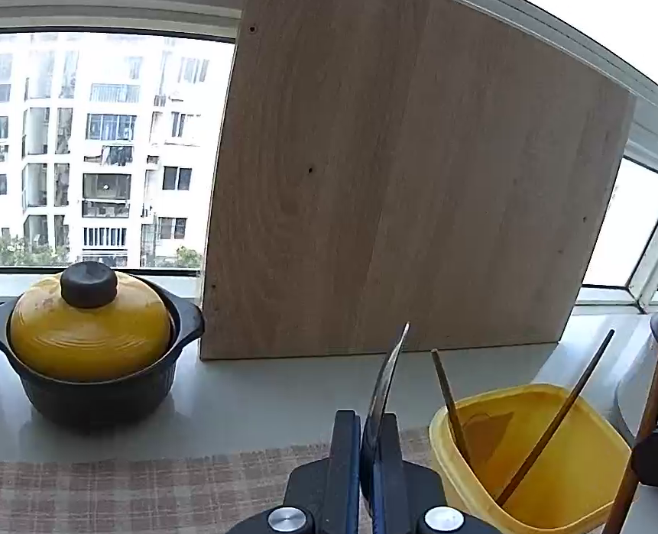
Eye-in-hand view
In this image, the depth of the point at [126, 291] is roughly 0.38 meters.
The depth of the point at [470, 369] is 0.57 meters.
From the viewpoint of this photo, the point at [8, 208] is 0.46 meters away.
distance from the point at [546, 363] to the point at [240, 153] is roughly 0.51 meters
